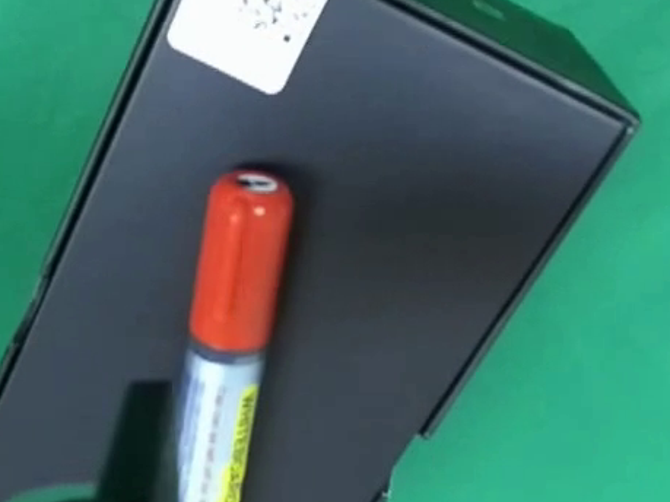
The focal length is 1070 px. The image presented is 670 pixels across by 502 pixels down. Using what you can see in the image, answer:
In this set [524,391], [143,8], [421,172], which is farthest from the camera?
[524,391]

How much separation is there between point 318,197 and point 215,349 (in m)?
0.041

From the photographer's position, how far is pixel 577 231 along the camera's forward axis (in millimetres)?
321

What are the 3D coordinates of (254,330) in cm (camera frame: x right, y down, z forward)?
(-1.8, 1.8, 23.6)

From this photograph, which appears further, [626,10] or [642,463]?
[642,463]

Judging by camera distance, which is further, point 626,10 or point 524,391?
point 524,391

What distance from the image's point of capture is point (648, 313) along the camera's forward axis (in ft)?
1.096

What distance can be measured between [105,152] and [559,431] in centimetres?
19.3

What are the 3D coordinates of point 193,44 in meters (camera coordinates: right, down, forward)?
(-0.029, -0.042, 0.216)

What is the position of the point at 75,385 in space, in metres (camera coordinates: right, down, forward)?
(-0.062, 0.032, 0.252)

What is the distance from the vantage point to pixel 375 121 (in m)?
0.224

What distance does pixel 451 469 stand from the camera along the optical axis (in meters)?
0.358

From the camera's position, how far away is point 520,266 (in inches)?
9.40

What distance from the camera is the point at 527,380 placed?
0.344 m

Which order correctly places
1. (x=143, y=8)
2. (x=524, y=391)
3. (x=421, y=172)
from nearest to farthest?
(x=421, y=172)
(x=143, y=8)
(x=524, y=391)

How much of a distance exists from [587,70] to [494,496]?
0.171m

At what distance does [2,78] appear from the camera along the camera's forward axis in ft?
0.970

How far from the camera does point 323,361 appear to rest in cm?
24.9

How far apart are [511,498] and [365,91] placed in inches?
7.55

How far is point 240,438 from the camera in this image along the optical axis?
0.824 ft

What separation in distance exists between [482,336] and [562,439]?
0.123 m
